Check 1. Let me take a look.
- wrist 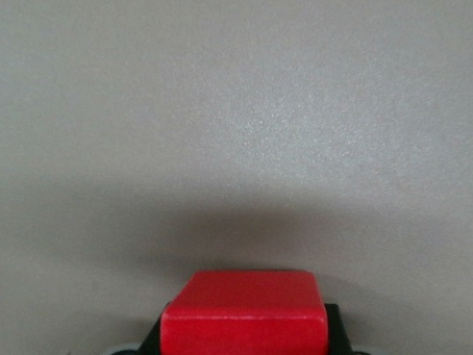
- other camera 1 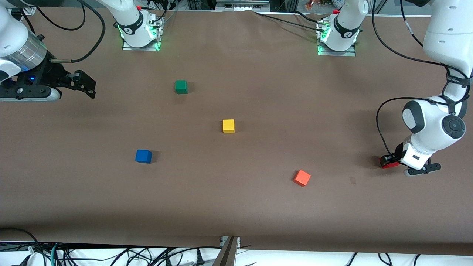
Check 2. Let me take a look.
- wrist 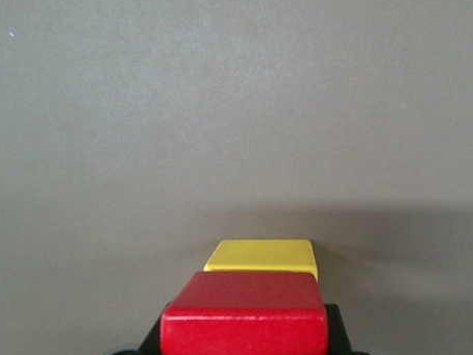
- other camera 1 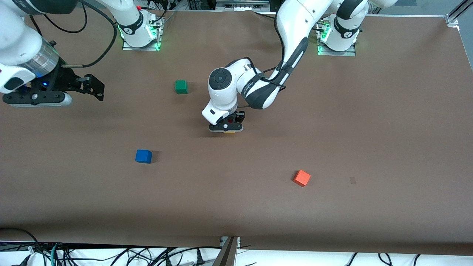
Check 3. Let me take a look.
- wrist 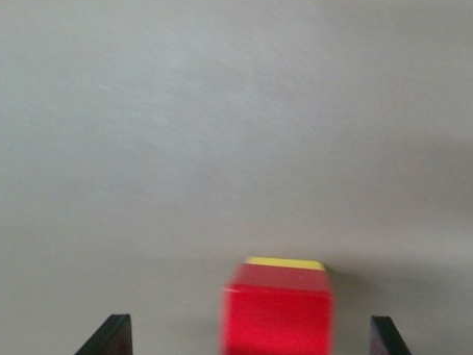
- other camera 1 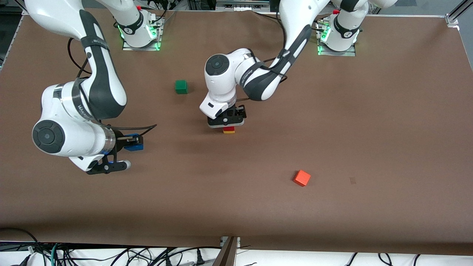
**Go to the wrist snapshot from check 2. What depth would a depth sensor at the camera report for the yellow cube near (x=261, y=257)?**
about 18.5 centimetres

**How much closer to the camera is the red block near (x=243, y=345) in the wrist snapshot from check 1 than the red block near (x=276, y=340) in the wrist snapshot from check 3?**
7.0 centimetres

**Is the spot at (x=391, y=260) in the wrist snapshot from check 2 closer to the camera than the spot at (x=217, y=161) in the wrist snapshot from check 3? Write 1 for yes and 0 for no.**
1

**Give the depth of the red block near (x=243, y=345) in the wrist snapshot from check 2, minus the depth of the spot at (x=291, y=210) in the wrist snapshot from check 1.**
-5.2 centimetres

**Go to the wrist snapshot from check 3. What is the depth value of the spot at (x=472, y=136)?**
about 25.9 centimetres

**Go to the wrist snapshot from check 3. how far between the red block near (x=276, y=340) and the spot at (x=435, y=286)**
about 13.8 centimetres

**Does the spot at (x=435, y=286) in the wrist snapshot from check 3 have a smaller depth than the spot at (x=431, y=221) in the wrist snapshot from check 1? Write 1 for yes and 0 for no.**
0

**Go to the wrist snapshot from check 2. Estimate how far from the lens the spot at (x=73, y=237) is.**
about 23.7 centimetres

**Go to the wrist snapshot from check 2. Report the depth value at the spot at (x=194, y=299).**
about 12.8 centimetres

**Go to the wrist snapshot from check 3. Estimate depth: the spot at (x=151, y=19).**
about 28.8 centimetres

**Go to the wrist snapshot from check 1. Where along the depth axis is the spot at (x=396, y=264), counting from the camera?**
about 16.4 centimetres

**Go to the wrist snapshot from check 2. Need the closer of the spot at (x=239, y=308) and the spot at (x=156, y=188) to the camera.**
the spot at (x=239, y=308)

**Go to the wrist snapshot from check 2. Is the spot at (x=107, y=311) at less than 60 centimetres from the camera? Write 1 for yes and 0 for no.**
1

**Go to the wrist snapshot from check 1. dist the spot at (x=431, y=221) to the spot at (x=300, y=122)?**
about 7.0 centimetres

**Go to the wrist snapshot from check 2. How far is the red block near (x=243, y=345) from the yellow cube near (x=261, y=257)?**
about 6.9 centimetres

